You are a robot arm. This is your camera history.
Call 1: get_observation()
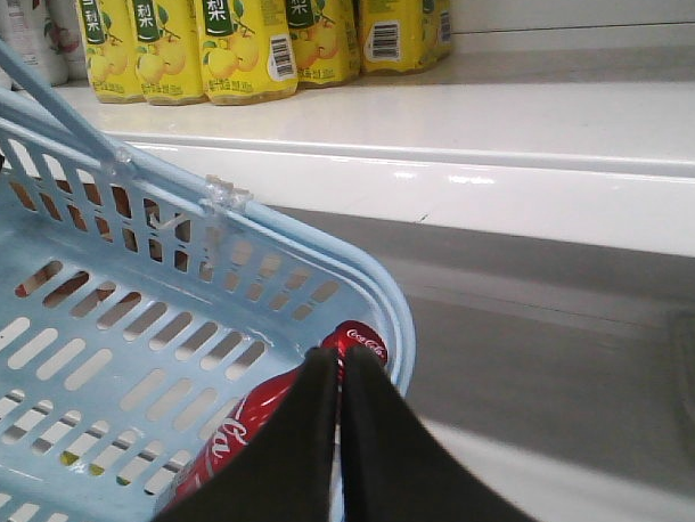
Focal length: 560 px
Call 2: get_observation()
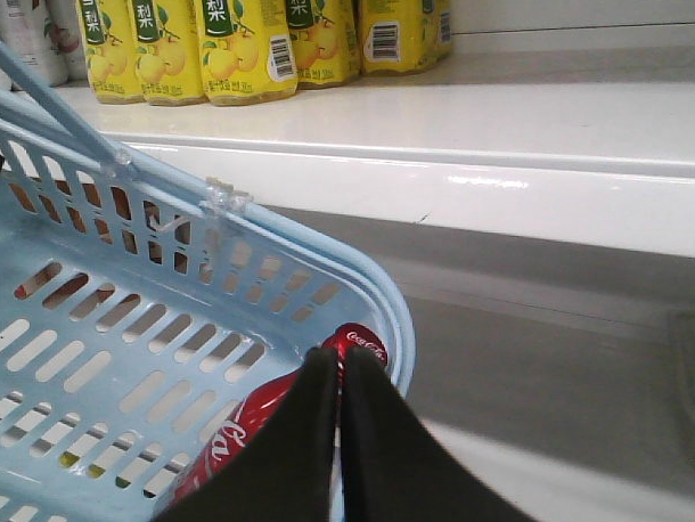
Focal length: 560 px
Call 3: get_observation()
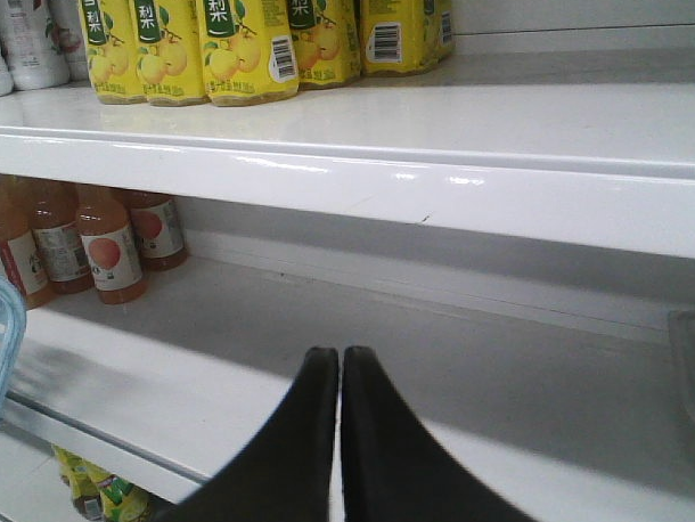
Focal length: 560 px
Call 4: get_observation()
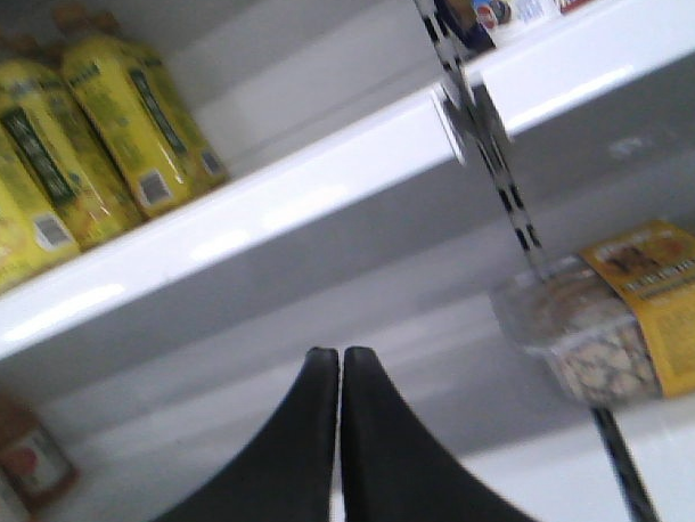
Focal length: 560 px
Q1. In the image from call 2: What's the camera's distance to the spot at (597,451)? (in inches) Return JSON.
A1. {"result_in": 18}

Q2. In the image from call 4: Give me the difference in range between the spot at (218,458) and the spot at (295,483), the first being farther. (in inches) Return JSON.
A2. {"result_in": 24}

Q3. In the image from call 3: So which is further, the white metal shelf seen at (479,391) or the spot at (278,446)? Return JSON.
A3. {"result": "white metal shelf seen at (479,391)"}

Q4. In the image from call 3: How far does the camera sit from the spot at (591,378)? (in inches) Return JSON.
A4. {"result_in": 22}

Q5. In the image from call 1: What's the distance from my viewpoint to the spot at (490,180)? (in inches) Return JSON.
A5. {"result_in": 10}

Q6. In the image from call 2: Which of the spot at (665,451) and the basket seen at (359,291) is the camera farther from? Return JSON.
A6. {"result": "spot at (665,451)"}

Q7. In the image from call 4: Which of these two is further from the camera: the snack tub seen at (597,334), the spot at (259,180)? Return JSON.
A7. {"result": "snack tub seen at (597,334)"}

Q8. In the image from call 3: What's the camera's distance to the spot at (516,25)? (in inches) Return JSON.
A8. {"result_in": 21}

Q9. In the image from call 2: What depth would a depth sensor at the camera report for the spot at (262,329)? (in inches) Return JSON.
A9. {"result_in": 14}

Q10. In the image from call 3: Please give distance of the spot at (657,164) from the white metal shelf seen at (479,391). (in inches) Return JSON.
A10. {"result_in": 15}

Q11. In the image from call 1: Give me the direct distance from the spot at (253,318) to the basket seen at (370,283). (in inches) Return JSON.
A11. {"result_in": 6}

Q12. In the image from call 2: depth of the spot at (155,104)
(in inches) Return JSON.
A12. {"result_in": 17}

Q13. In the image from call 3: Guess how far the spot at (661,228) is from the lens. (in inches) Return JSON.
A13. {"result_in": 9}

